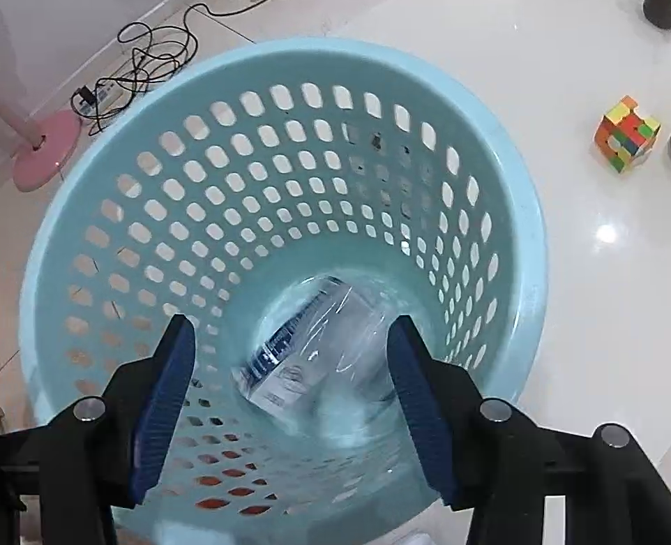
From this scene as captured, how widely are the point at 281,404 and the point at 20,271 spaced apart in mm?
1254

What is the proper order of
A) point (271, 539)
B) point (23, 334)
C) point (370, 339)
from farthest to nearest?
point (370, 339)
point (23, 334)
point (271, 539)

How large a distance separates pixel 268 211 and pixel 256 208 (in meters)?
0.012

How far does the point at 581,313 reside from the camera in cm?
37.2

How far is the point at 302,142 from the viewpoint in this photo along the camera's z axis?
0.294 metres

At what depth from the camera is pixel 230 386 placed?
357 millimetres

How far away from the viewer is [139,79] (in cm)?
131.6

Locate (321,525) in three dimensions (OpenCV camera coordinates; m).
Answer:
(-0.003, 0.089, 0.132)

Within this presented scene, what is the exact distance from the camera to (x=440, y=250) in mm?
300

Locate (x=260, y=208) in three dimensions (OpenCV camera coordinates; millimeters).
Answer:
(-62, -53, 352)

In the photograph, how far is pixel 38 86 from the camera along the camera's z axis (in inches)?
51.55

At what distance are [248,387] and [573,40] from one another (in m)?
0.617

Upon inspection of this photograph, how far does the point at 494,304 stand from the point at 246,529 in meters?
0.136

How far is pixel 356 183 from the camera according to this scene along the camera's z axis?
323 millimetres

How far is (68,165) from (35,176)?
166 millimetres

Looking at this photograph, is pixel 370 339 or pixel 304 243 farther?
pixel 304 243

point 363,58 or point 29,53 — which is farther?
point 29,53

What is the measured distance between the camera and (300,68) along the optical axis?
9.25 inches

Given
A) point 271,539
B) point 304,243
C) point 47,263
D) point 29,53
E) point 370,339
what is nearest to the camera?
point 271,539

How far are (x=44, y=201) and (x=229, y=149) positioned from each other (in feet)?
4.322

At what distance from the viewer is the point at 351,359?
362 mm

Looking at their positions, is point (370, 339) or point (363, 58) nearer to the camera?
point (363, 58)

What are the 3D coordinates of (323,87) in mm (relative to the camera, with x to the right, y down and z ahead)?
(-6, -111, 243)
